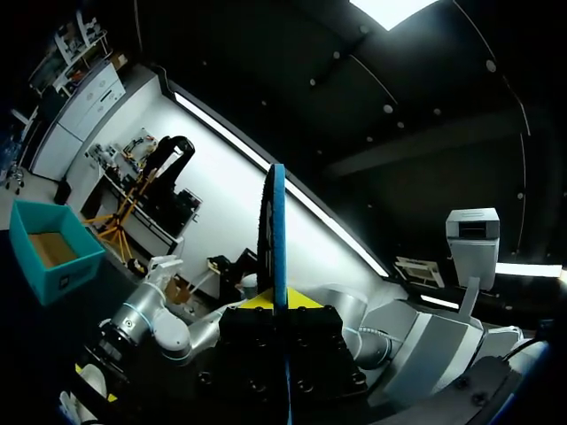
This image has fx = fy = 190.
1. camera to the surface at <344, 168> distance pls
It's roughly 8.8 ft from the lens.
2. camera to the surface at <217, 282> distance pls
It's roughly 9.4 ft from the lens.
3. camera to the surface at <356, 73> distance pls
It's roughly 4.9 ft from the lens.
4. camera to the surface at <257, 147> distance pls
It's roughly 9.3 ft from the lens.
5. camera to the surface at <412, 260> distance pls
It's roughly 8.9 ft from the lens.
